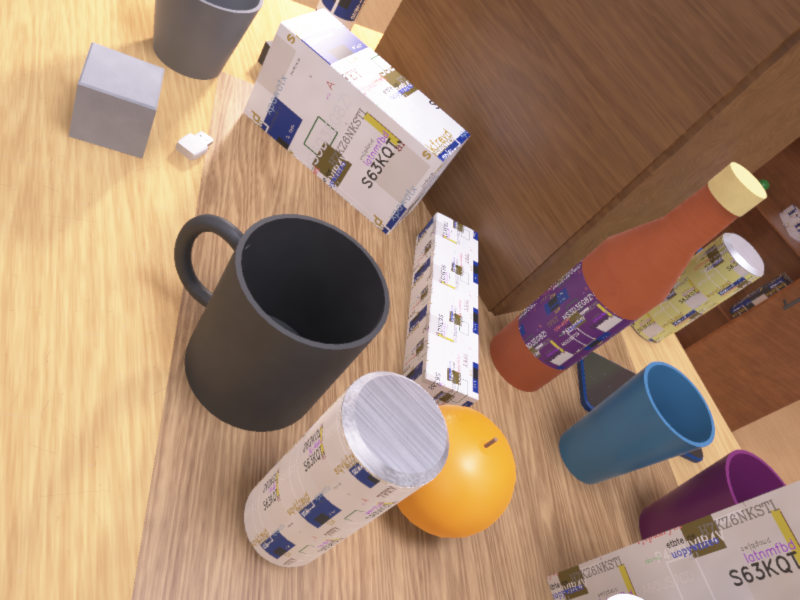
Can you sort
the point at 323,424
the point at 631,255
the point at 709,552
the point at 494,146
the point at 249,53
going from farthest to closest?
the point at 249,53 → the point at 494,146 → the point at 631,255 → the point at 709,552 → the point at 323,424

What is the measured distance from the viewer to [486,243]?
1.780 feet

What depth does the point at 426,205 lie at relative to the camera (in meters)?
0.59

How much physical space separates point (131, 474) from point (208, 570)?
0.212ft

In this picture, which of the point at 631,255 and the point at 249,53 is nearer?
the point at 631,255

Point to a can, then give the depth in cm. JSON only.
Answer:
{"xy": [347, 469], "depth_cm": 24.7}

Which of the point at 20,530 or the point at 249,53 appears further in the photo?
the point at 249,53

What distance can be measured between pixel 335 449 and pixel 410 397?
4.0 centimetres

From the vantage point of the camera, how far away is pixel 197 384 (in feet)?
1.17

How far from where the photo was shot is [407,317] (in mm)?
492

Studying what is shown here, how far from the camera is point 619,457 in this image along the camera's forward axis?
447 mm

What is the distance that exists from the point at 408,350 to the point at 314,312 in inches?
3.63

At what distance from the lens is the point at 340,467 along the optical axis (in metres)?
0.25

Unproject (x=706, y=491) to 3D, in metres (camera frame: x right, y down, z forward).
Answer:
(0.222, 0.139, 0.437)

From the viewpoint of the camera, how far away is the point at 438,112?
0.52 meters

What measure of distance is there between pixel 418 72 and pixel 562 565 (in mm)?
445

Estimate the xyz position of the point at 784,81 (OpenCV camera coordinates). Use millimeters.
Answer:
(251, -142, 394)

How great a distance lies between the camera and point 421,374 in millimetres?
422
